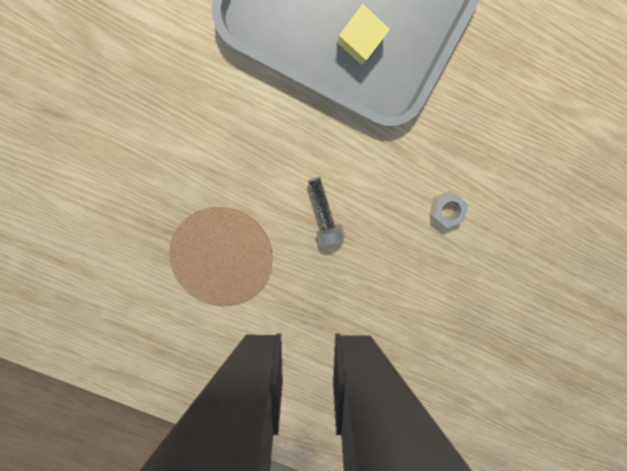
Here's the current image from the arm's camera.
Question: Let me check the distance from the nut at x=458, y=212 to the block at x=362, y=34. In inches, please.
Answer: Around 6.3 inches

Question: Work out how far the bolt at x=325, y=215 is from the camera's viewpoint. In inches, please.
Answer: Around 12.5 inches

Question: Taking 7.9 inches as the threshold, is the nut at x=458, y=212 beyond it from the camera? Reply YES or NO.
Answer: YES

Question: Tell me the distance between the camera and the coaster at x=220, y=255. In inches, please.
Answer: Around 13.4 inches

Question: Depth to the block at x=362, y=34, please. In inches, please.
Answer: Around 10.6 inches

